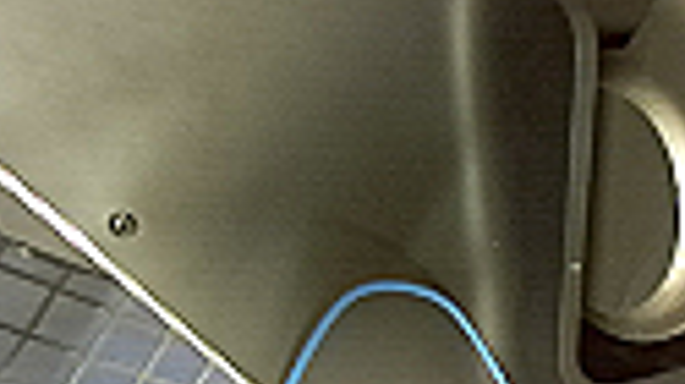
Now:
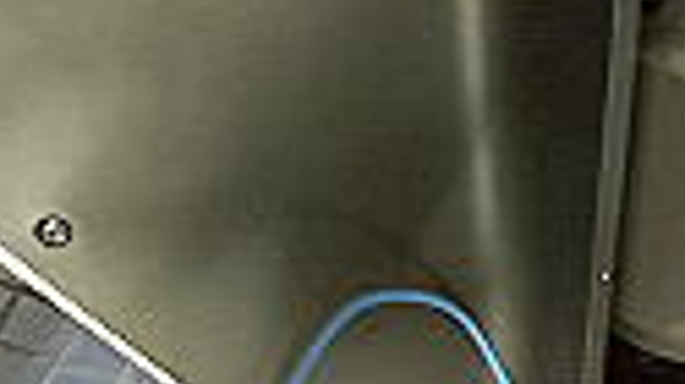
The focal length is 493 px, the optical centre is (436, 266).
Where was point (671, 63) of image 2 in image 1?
[625, 91]
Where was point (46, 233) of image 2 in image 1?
[117, 226]
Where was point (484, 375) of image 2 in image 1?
[474, 359]
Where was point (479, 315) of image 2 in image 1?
[468, 306]
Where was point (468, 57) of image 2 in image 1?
[459, 85]
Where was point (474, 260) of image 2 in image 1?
[464, 256]
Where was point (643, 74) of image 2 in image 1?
[604, 99]
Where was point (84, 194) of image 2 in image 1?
[147, 194]
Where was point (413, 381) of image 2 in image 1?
[411, 360]
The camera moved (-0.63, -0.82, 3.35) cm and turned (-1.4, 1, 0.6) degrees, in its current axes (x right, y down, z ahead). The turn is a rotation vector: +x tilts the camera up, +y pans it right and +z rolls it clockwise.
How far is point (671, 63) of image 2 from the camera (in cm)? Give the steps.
In image 1: (625, 91)
Lens distortion: small
Without the rotation = (625, 91) rotated by (1.4, -1, -0.6) degrees = (615, 77)
Disparity in x = 615 − 671 = -56 px
Pixels from centre = 615 − 436 = 179 px
Depth = (focal length × move right − pixels from centre × move ahead) ÷ disparity = (493 × (-0.63) − 179 × 3.35) ÷ (-56) = (-310.59 − 599.65) ÷ (-56) = -910.24 ÷ (-56) = 16.3 cm
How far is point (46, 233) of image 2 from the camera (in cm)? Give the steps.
In image 1: (117, 226)
Lens distortion: small
Without the rotation = (117, 226) rotated by (1.4, -1, -0.6) degrees = (103, 217)
Disparity in x = 103 − 46 = 57 px
Pixels from centre = 103 − 436 = -333 px
Depth = (focal length × move right − pixels from centre × move ahead) ÷ disparity = (493 × (-0.63) − (-333) × 3.35) ÷ 57 = (-310.59 − (-1115.55)) ÷ 57 = 804.96 ÷ 57 = 14.1 cm
